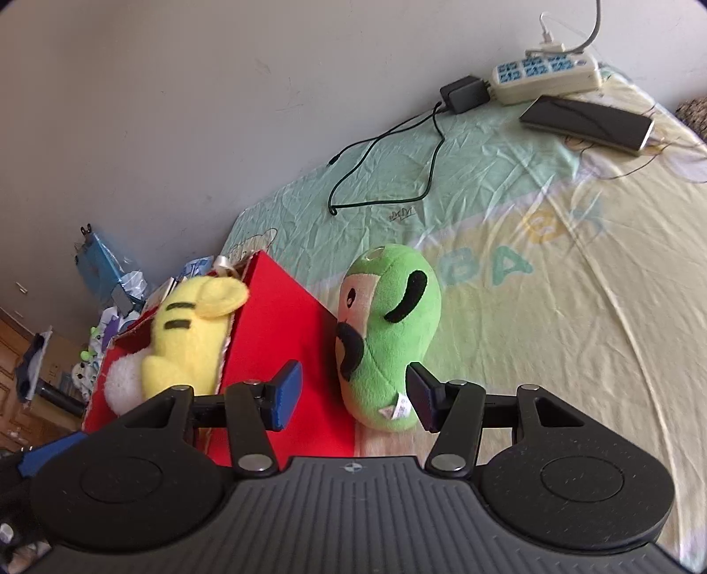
Operator: Looking at this photo, what's the depth of pixel 602,256, in cm? Answer in JSON.
Robot: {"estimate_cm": 20.0}
Operator: Pixel 226,139 is it farther from camera than pixel 441,338? Answer in JSON.
Robot: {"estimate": true}
Operator: From the camera, how far is the bed at 596,309, in cm? Answer in JSON.
Robot: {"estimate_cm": 18.4}
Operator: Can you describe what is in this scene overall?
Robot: A robot gripper is held over a surface covered with a pale green and cream patterned sheet, next to a plain wall. A green plush toy stands beside a red box holding a yellow plush toy. Further back are a phone, a black adapter with a cable, and a white power strip.
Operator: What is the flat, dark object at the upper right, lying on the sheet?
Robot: A phone
Operator: Would you say the point at 389,326 sits under 15 centimetres away from the camera? Answer in JSON.
Robot: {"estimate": false}
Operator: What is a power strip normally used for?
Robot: Powering several devices from one outlet
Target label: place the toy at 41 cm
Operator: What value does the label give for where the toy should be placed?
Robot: 41 cm
